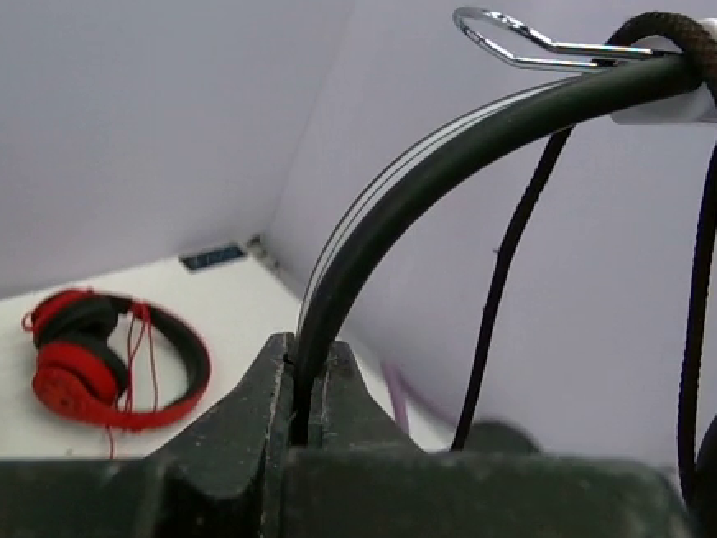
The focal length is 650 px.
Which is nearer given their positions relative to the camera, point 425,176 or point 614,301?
point 425,176

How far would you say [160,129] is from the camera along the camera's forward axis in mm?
736

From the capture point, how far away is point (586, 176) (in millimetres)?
709

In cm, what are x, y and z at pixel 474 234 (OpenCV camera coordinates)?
(14.3, -4.2, 80.7)

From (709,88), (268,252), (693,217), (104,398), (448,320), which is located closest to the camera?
(709,88)

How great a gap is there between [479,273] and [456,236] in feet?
0.18

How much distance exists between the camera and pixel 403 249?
87.8 cm

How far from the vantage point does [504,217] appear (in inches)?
30.64

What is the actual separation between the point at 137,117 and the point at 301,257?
0.36m

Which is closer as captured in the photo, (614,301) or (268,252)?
(614,301)

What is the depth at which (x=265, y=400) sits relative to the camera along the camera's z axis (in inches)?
4.05

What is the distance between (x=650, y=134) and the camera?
2.168 feet

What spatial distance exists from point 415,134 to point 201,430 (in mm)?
767

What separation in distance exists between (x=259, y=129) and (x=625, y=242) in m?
0.47

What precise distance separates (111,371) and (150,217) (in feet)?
0.87

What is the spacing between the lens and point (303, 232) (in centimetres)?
98.3

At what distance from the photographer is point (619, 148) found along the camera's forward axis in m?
0.68

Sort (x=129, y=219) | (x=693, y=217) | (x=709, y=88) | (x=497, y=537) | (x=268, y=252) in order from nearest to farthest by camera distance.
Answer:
(x=497, y=537)
(x=709, y=88)
(x=693, y=217)
(x=129, y=219)
(x=268, y=252)

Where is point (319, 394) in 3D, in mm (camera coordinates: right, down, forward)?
(-6, 21, 107)

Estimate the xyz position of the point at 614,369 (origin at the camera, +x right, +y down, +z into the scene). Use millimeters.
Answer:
(290, 114, 739)

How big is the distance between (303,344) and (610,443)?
0.73m

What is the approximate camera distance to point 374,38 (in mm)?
831

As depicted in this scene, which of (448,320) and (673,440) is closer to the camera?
(673,440)
